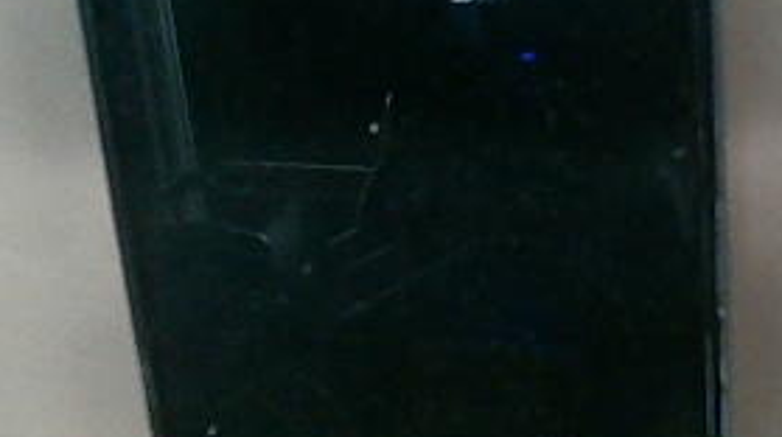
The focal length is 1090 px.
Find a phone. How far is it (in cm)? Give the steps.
Position in the image: (407, 85)
Edges: (138, 340), (720, 321)
Span in pixels = √((720 − 138)² + (340 − 321)²) = 582 px
Physical span ≈ 6.7 cm
Depth = focal length × physical span / span in pixels = 1090 × 6.7 / 582 = 12.5 cm
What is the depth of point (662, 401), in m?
0.12
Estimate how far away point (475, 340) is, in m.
0.12
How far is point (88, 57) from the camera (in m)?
0.12
